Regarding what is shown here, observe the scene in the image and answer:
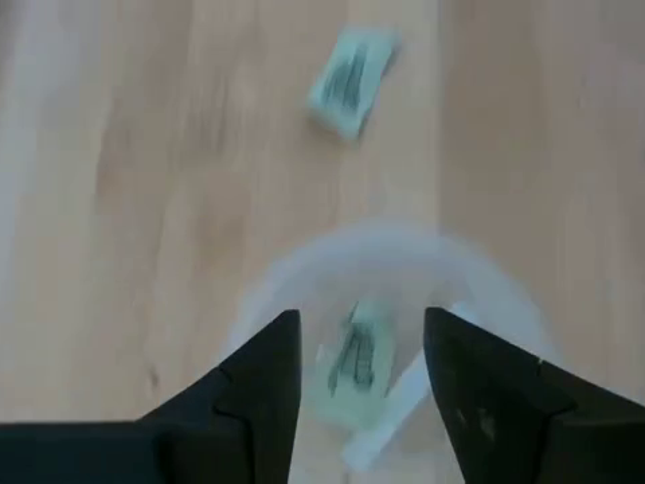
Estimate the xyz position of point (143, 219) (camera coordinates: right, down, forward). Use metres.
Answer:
(-0.095, -0.012, 0.229)

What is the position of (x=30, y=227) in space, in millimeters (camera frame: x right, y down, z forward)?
(-166, -8, 244)

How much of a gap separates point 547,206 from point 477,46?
8.7 centimetres

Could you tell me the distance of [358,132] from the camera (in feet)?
0.703

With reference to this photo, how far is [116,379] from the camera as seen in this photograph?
0.686 feet

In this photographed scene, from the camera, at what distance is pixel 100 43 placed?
26.8 cm

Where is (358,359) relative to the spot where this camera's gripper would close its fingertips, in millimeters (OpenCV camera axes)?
(5, 27, 67)

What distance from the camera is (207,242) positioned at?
8.56 inches

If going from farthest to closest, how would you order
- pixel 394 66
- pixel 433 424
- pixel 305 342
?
1. pixel 394 66
2. pixel 305 342
3. pixel 433 424

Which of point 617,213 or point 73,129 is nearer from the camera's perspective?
point 617,213

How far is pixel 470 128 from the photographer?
0.203 meters

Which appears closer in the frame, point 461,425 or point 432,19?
point 461,425

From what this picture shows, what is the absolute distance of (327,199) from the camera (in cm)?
21.0

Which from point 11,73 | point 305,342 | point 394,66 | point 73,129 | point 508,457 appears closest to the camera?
point 508,457

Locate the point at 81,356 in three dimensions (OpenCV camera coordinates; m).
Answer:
(-0.122, 0.058, 0.216)

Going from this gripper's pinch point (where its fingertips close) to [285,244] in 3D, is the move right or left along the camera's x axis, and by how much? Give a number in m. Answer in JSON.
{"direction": "left", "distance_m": 0.027}

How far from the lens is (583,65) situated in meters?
0.199

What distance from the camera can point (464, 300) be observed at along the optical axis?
0.604ft

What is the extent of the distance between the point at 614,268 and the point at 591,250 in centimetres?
1.1

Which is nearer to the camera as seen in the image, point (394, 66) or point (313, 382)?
point (313, 382)

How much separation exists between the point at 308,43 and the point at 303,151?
2.50 inches

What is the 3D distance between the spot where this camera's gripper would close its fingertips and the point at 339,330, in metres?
0.085

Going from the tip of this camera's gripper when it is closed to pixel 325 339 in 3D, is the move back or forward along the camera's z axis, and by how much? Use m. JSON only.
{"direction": "forward", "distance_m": 0.083}

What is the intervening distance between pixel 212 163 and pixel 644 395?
0.215 m

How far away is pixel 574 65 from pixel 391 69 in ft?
0.275

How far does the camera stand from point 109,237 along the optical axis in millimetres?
231

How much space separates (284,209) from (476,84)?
0.110 meters
